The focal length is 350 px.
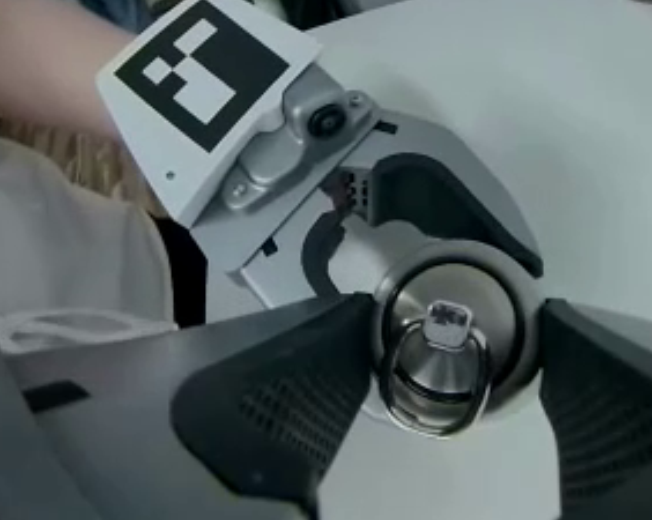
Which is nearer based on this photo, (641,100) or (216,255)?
(216,255)

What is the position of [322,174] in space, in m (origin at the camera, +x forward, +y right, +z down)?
(0.163, -0.003, -0.038)

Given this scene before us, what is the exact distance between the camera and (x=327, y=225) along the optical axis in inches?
6.60

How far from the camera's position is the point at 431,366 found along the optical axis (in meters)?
0.099

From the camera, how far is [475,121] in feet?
0.849

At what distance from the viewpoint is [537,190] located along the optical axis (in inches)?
8.76

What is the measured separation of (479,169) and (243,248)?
0.114 metres

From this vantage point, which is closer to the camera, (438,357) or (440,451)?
(438,357)

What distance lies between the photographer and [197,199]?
0.143m

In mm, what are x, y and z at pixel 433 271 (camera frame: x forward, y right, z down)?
(103, 31, 4)

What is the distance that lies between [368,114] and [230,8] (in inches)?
3.27

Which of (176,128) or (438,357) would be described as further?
(176,128)

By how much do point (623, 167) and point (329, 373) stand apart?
9.92 inches

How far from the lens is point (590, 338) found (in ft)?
0.213

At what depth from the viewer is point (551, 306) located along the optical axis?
3.42 inches

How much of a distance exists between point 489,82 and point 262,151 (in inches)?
9.07

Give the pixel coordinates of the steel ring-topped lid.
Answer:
(435, 336)

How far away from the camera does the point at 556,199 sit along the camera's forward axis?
0.214 metres
